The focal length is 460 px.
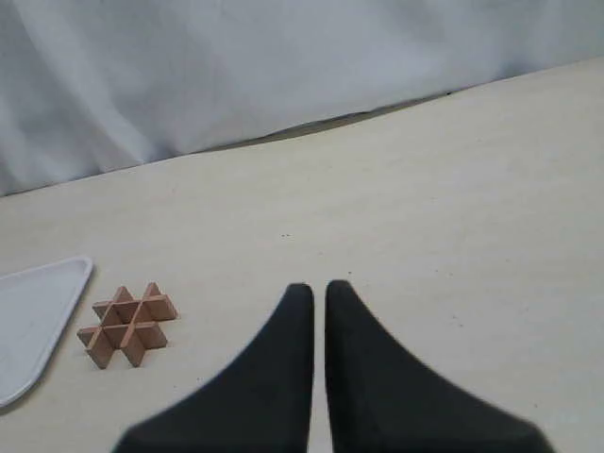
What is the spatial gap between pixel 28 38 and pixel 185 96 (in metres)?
0.218

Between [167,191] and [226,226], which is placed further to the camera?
[167,191]

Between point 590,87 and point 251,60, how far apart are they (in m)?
0.436

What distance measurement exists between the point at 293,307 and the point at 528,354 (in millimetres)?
265

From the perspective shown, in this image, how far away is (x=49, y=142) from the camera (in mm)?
740

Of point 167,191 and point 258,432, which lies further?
point 167,191

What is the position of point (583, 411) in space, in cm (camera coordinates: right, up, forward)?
(16.1, -11.6, 26.7)

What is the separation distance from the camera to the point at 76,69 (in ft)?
2.199

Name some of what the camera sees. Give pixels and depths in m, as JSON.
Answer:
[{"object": "puzzle", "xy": [128, 324], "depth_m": 0.433}]

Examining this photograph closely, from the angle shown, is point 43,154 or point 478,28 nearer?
point 478,28

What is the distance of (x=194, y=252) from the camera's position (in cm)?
50.8

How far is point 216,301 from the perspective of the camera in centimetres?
43.1

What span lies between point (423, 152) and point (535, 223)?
18.1cm

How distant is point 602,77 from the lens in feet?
1.963

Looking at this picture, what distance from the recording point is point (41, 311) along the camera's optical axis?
0.485 m

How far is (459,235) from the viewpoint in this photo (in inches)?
16.49

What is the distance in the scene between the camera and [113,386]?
0.378 meters

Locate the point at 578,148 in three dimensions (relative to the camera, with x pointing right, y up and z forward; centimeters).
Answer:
(28.6, 6.1, 48.3)
